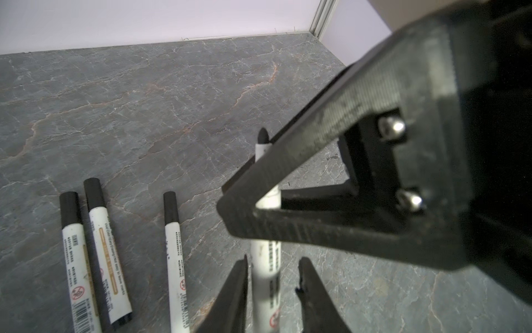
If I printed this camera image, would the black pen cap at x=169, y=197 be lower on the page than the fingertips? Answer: No.
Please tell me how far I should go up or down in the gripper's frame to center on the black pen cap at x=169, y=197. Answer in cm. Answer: 3.7 cm down.
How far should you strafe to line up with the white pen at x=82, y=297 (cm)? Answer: 15.1 cm to the left.
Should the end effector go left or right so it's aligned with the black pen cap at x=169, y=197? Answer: Left.
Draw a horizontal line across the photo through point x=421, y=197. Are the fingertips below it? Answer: Yes.
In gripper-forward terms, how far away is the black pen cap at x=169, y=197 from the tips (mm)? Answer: 111 mm.
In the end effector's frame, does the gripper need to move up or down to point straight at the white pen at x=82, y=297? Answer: Down.
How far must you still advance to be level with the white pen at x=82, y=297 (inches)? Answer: 1.2 in.
